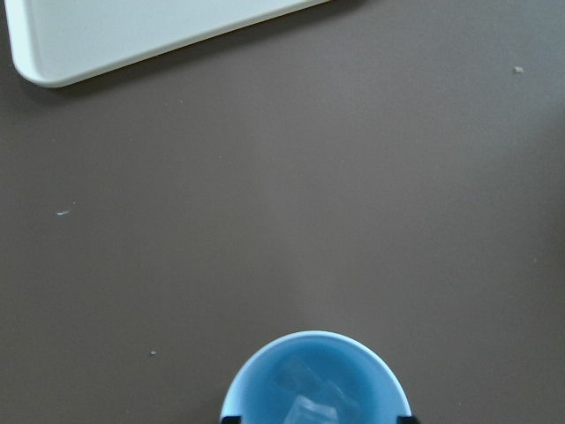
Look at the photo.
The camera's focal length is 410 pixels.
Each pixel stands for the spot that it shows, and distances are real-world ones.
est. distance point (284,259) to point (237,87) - 13.2 centimetres
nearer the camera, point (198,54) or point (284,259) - point (284,259)
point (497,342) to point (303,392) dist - 11.9 centimetres
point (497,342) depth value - 24.2 centimetres
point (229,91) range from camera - 30.1 centimetres
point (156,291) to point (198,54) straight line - 17.9 centimetres
